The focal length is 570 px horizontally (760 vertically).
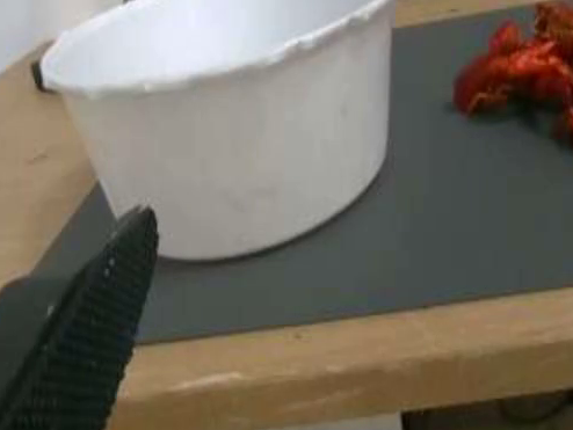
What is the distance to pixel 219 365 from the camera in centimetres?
28.3

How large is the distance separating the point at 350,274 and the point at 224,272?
0.08 meters

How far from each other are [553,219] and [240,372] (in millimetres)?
176

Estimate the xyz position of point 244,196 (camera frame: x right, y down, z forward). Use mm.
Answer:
(-23, -8, 325)

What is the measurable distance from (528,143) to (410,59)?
19.3 centimetres

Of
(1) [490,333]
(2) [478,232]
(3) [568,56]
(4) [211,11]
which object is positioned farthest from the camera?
(4) [211,11]

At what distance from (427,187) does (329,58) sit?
98 mm

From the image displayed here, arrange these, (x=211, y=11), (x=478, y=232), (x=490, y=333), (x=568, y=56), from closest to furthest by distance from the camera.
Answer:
(x=490, y=333) < (x=478, y=232) < (x=568, y=56) < (x=211, y=11)

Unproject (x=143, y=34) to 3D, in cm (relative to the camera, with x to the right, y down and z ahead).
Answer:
(-11.8, -11.3, 47.3)

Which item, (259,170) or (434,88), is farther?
(434,88)

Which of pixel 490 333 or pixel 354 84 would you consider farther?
pixel 354 84

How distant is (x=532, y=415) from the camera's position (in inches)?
46.53

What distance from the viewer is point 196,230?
0.34 meters

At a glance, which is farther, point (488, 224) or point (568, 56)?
point (568, 56)

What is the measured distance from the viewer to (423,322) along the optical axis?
26.6 cm

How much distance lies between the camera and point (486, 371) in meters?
0.25

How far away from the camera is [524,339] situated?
0.792ft

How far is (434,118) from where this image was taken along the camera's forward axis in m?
0.43

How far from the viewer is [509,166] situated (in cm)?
35.0

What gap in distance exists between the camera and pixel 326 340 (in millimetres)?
276

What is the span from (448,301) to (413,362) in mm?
33

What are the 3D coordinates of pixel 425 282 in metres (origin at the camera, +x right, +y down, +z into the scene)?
(0.071, 0.026, 0.286)

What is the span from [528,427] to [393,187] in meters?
0.98
